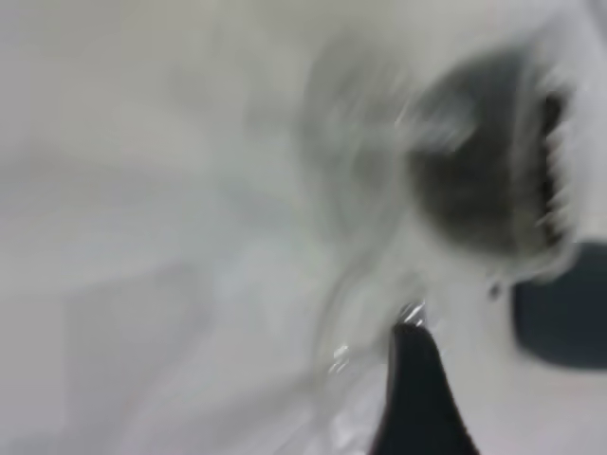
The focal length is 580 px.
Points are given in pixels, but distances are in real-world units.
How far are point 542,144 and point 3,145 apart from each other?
177mm

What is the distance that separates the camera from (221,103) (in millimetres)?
187

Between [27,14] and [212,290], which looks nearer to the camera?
[27,14]

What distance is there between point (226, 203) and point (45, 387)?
0.076m

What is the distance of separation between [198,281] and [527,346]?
0.315 metres

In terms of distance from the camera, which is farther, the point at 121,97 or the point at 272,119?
the point at 272,119

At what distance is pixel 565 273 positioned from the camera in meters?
0.394

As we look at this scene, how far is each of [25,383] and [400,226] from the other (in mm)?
186

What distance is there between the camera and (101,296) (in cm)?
15.7

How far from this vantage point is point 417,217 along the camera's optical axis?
0.233 metres

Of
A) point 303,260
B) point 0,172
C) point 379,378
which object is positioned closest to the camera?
point 0,172

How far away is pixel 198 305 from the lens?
0.604ft

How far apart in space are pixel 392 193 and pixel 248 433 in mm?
115

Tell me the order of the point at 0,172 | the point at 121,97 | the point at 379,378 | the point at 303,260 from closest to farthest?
the point at 0,172
the point at 121,97
the point at 303,260
the point at 379,378

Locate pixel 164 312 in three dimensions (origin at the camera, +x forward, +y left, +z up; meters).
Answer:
(0.174, 0.043, -0.023)

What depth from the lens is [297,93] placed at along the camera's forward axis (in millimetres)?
217

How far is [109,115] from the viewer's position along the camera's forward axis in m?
0.155

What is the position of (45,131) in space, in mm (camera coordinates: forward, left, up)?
(142, 64, 25)

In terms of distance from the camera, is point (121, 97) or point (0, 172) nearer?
point (0, 172)

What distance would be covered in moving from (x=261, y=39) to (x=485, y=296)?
242mm

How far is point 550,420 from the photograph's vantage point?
0.489 meters

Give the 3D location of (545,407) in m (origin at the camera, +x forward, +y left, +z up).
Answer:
(0.479, -0.192, -0.141)

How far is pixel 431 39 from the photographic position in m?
0.305
